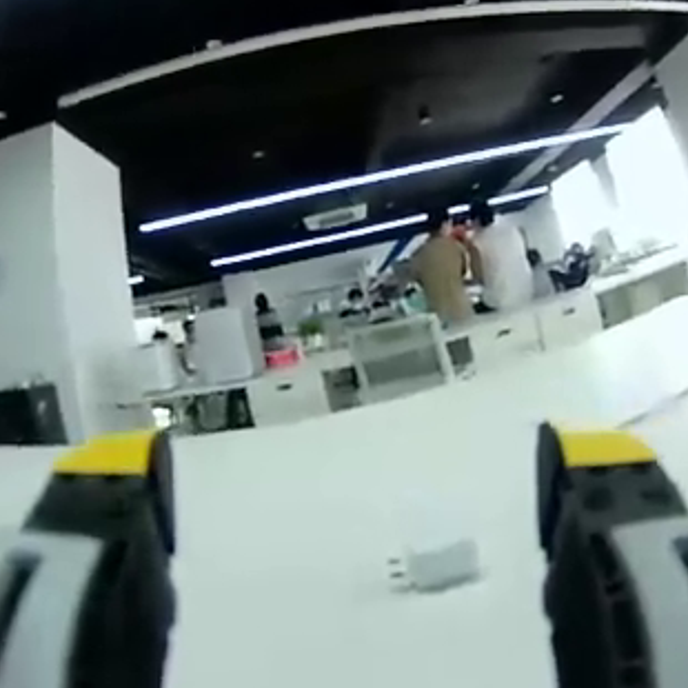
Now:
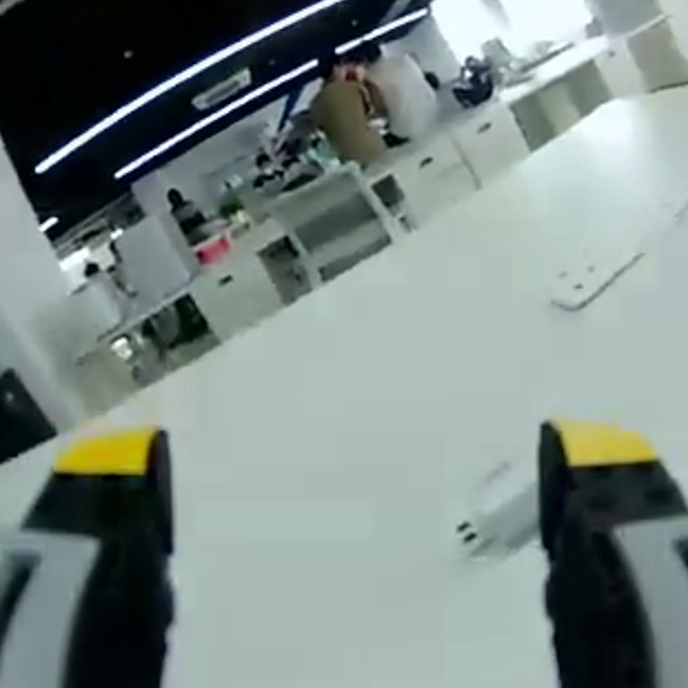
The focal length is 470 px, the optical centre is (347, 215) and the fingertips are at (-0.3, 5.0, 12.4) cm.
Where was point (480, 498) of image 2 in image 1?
[417, 542]
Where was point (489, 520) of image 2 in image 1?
[418, 561]
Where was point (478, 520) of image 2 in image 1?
[409, 559]
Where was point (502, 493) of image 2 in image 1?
[436, 542]
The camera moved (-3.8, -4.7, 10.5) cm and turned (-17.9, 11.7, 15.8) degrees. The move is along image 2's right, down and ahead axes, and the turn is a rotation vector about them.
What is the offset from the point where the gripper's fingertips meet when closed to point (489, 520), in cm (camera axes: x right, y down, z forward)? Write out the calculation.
In image 1: (418, 561)
Lens distortion: noticeable, but triangulation still works here
Without the rotation = (418, 561) rotated by (17.9, -11.7, -15.8) degrees = (377, 354)
Shift in y = 354 − 520 = -166 px
Pixels from centre = 354 − 215 = 139 px
Depth = (focal length × move down − pixels from centre × move ahead) / shift = (470 × (-4.7) − 139 × 10.5) / (-166) = (-2209 − 1459.5) / (-166) = -3668.5 / (-166) = 22.1 cm
Right of the camera ≈ 8.2 cm
Down from the camera ≈ 17.7 cm
From the fingertips = (right, down, depth) − fingertips = (8.2, 17.7, 22.1) − (-0.3, 5.0, 12.4) = (8.5, 12.7, 9.7) cm
Between the fingers? no
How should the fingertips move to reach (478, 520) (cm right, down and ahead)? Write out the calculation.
In image 1: (409, 559)
Lens distortion: noticeable, but triangulation still works here
Without the rotation = (409, 559) rotated by (17.9, -11.7, -15.8) degrees = (369, 356)
Shift in y = 356 − 520 = -164 px
Pixels from centre = 356 − 215 = 141 px
Depth = (focal length × move down − pixels from centre × move ahead) / shift = (470 × (-4.7) − 141 × 10.5) / (-164) = (-2209 − 1480.5) / (-164) = -3689.5 / (-164) = 22.5 cm
Right of the camera ≈ 7.7 cm
Down from the camera ≈ 17.9 cm
From the fingertips = (right, down, depth) − fingertips = (7.7, 17.9, 22.5) − (-0.3, 5.0, 12.4) = (8.0, 12.9, 10.1) cm
Between the fingers? no
